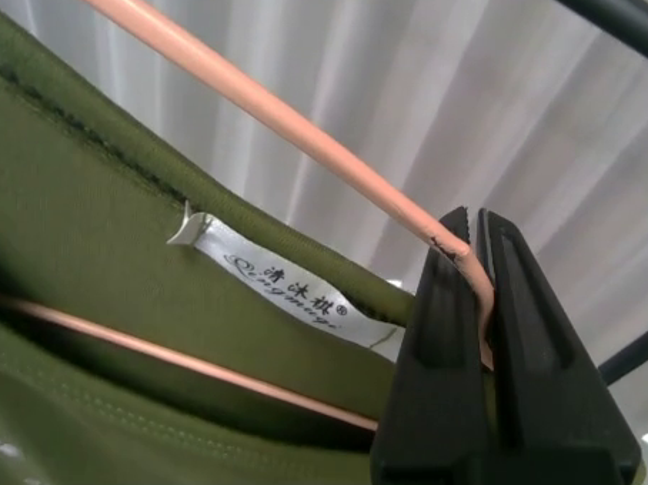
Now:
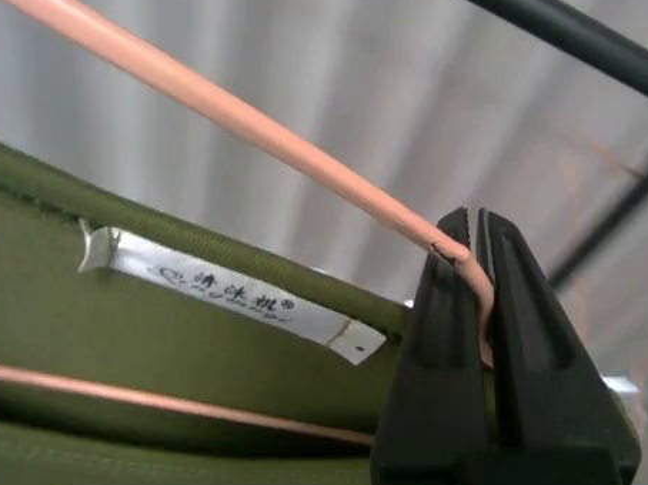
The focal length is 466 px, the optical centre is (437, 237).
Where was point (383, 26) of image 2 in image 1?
[498, 61]
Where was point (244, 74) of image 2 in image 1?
[360, 95]
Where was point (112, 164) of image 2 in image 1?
[229, 165]
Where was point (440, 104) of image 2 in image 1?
[543, 142]
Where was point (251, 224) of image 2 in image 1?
[341, 236]
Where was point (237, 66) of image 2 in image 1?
[355, 87]
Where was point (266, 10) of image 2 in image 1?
[389, 38]
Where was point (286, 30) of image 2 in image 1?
[405, 58]
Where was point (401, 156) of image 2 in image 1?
[496, 188]
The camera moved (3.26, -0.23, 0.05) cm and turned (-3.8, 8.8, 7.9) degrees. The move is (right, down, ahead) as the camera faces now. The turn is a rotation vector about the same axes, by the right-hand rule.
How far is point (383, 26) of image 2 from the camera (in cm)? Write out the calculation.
Match in image 1: (498, 61)
Lens distortion: small
With the camera's turn undone = (498, 61) rotated by (3.8, -8.8, -7.9) degrees = (400, 24)
Disparity in x = 400 - 383 = 17 px
Pixels from centre = 400 - 437 = -37 px
Depth = (focal length * move right - pixels from centre * move ahead) / disparity = (466 * 3.26 - (-37) * 0.05) / 17 = (1519.16 - (-1.85)) / 17 = 1521.01 / 17 = 89.5 cm
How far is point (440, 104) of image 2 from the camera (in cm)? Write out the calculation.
Match in image 1: (543, 142)
Lens distortion: small
With the camera's turn undone = (543, 142) rotated by (3.8, -8.8, -7.9) degrees = (455, 103)
Disparity in x = 455 - 440 = 15 px
Pixels from centre = 455 - 437 = 18 px
Depth = (focal length * move right - pixels from centre * move ahead) / disparity = (466 * 3.26 - 18 * 0.05) / 15 = (1519.16 - 0.9) / 15 = 1518.26 / 15 = 101.2 cm
